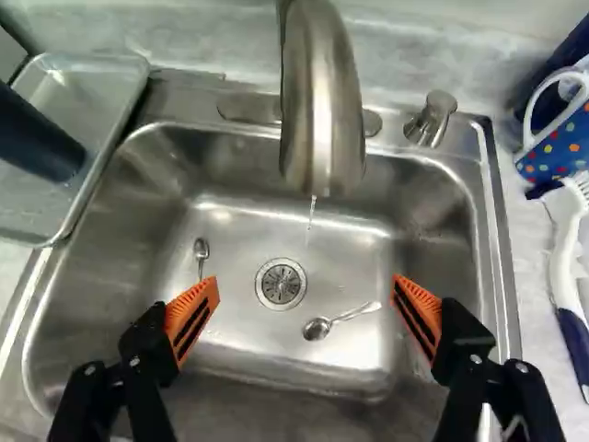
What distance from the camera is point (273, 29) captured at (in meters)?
0.32

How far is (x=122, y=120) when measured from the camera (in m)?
0.32

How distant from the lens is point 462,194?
317 mm

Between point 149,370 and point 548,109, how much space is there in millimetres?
500

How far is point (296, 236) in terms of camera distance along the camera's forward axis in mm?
507

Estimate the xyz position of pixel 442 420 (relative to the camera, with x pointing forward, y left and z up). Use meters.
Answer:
(0.081, -0.053, -0.072)

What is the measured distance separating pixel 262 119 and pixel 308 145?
0.27 meters

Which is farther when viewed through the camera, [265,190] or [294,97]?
[265,190]

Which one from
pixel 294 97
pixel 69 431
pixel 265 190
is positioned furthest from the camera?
pixel 265 190

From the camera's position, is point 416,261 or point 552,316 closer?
point 552,316

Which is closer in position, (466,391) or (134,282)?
(466,391)

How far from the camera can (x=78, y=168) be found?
0.31 metres

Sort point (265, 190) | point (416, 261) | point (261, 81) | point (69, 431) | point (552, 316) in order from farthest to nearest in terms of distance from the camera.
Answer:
1. point (265, 190)
2. point (416, 261)
3. point (261, 81)
4. point (552, 316)
5. point (69, 431)

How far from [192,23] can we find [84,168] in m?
0.27

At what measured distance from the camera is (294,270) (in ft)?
1.62

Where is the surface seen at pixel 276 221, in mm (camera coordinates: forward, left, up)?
(511, 61, 19)

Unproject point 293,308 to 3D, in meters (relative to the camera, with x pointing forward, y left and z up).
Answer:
(0.470, 0.021, -0.167)

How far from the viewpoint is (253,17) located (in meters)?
0.30

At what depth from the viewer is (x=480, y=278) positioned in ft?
0.90

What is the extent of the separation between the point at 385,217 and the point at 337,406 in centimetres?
36.5

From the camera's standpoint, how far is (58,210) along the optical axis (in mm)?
295

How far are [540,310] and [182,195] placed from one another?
24.27 inches

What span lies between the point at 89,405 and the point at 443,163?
42.2 centimetres
